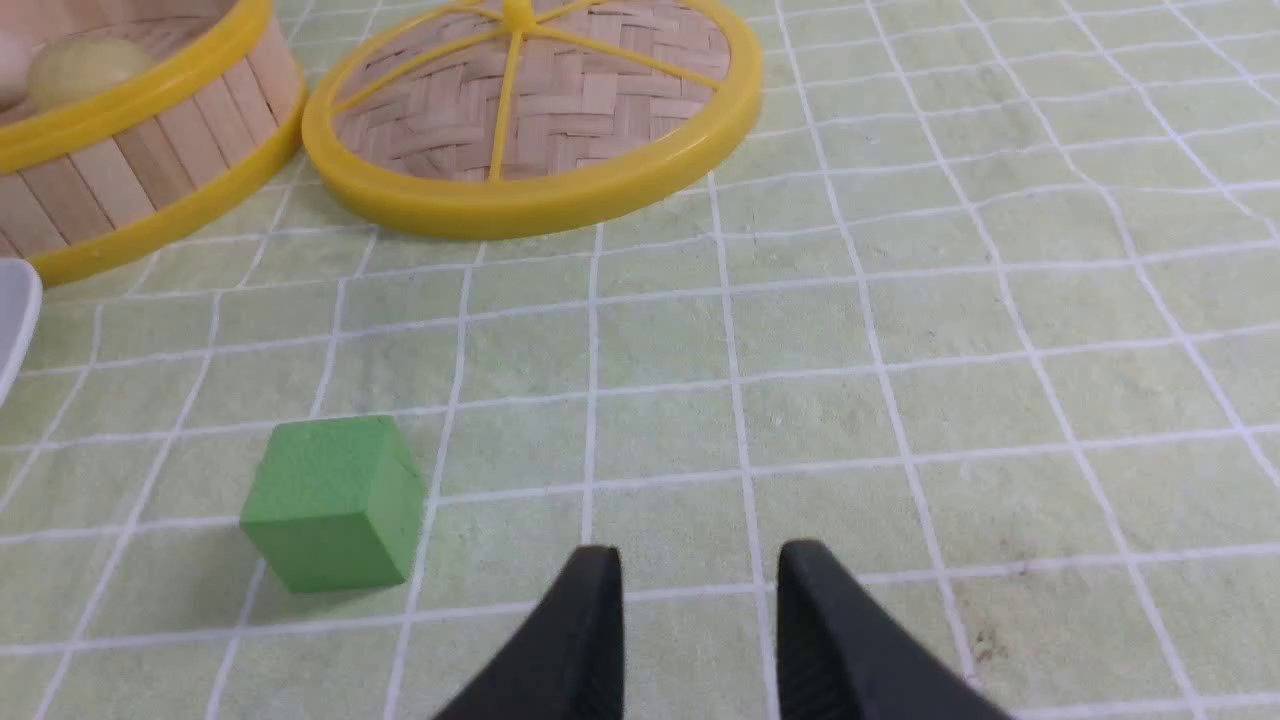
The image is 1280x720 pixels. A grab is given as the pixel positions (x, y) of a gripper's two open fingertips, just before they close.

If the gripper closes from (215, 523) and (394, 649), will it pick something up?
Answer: No

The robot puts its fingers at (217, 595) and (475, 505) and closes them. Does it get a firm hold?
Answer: Yes

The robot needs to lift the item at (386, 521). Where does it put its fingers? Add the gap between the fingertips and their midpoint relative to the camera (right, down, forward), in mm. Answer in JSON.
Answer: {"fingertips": [[280, 636], [448, 438]], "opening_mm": 76, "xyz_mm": [-84, 45, 267]}

